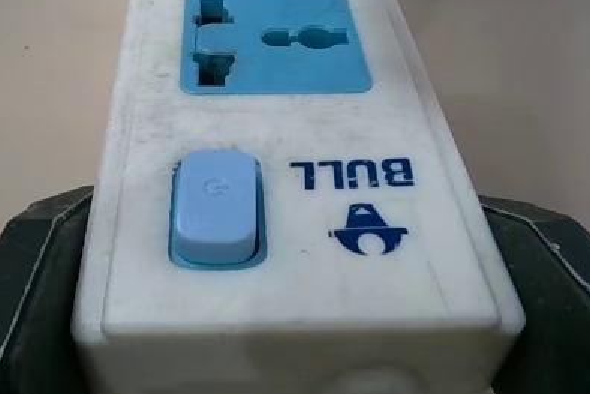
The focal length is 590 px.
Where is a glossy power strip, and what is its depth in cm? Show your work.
Pixel: (274, 95)
Edge pixels: (109, 118), (468, 178)
Apparent size = √((468 - 109)² + (178 - 118)²) = 364 px
Physical size ≈ 5.2 cm
Distance from the camera = focal length · physical size / apparent size = 590 · 5.2 / 364 = 8.4 cm
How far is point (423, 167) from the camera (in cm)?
8.1
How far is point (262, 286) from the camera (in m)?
0.07
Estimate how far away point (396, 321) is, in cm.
6.7
